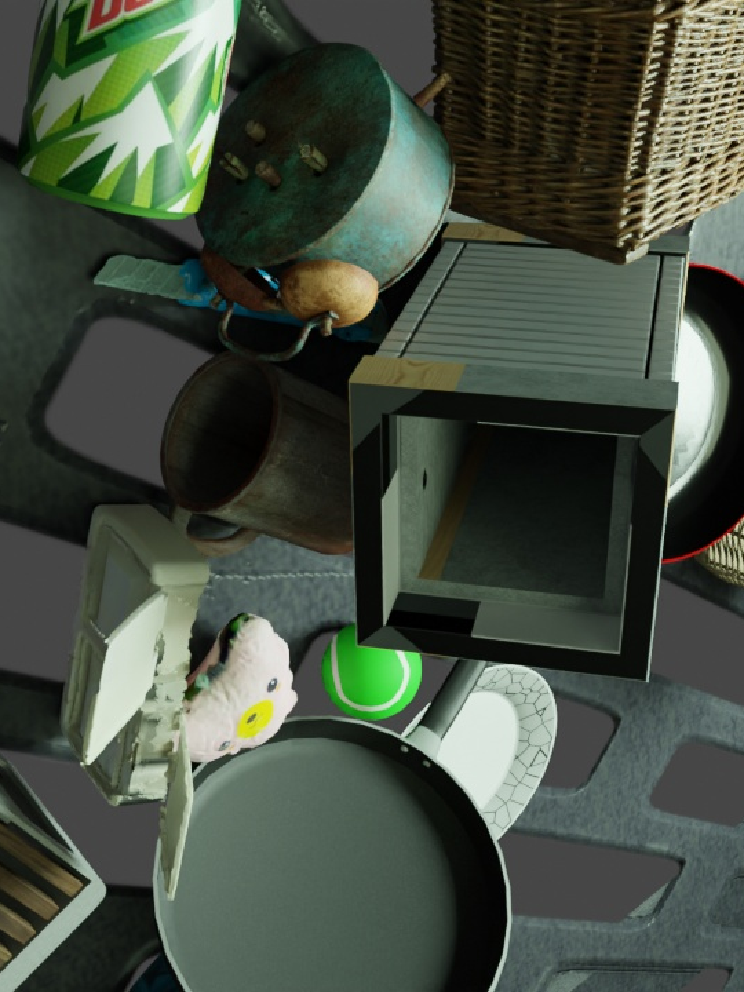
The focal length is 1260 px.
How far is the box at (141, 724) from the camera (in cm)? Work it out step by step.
Endpoints: (189, 539), (161, 889)
True size ≈ 17.7 cm
Size in pixels = √((189 − 161)² + (889 − 539)²) = 351 px
Distance = focal length × true size / size in pixels = 1260 × 17.7 / 351 = 63.5 cm
